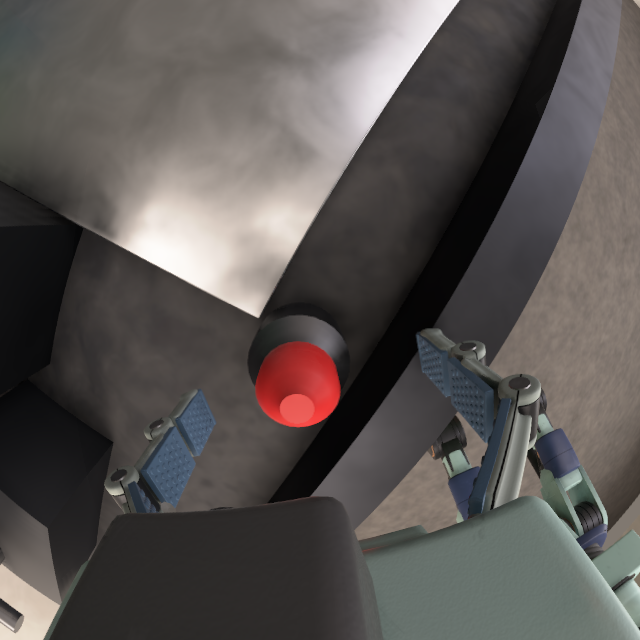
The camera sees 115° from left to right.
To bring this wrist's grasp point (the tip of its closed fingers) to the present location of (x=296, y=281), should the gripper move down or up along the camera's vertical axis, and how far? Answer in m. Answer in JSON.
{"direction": "up", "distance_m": 0.063}

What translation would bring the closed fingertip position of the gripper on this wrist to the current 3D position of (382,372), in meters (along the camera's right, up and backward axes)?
(0.045, 0.002, -0.033)

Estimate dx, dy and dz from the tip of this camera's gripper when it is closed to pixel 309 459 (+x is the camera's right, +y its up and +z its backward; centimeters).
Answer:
(-0.3, -7.5, -6.8)

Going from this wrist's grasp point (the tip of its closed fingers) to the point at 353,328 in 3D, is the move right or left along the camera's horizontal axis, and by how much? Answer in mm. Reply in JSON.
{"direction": "right", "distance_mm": 29}

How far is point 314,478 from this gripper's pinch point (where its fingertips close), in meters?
0.09

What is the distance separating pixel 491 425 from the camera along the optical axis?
102mm

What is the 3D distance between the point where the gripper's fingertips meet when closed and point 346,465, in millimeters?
65

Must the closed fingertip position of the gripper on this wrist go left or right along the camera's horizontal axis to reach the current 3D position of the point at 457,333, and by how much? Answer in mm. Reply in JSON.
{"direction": "right", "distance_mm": 84}

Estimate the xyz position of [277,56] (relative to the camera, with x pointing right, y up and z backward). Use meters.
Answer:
(-0.029, 0.177, -0.162)

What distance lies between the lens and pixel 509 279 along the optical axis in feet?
0.54

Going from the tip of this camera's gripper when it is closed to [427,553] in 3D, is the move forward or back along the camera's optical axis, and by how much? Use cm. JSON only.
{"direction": "back", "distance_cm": 13.2}

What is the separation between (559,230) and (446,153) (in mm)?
98

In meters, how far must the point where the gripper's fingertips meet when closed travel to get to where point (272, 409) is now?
0.03

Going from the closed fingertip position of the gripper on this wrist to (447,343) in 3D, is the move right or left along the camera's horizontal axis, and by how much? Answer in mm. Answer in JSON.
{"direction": "right", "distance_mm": 66}

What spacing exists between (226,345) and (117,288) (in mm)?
100

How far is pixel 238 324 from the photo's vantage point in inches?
8.88

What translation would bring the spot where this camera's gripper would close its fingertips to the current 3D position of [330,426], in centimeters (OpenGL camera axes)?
(1.3, -4.5, -6.6)

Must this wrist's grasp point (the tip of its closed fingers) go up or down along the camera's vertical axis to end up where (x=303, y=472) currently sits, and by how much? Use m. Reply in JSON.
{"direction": "down", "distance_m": 0.085}

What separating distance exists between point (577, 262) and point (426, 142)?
144.4 centimetres

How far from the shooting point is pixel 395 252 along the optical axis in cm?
21.8
